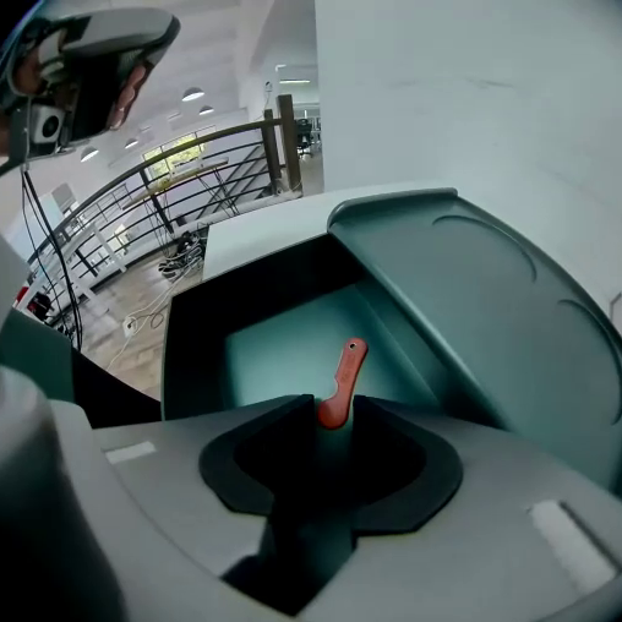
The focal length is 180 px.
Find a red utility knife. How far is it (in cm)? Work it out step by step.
Location: (342, 382)
Edge pixels: (328, 429), (354, 338)
Apparent span = sqrt((354 - 328)^2 + (429 - 338)^2) = 95 px
True span: about 6.2 cm
Depth = focal length * true span / apparent span = 180 * 6.2 / 95 = 11.7 cm
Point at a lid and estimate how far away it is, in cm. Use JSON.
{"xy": [496, 329], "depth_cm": 6.7}
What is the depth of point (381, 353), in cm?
12.5
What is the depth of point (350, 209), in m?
0.115
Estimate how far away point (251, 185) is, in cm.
187.9
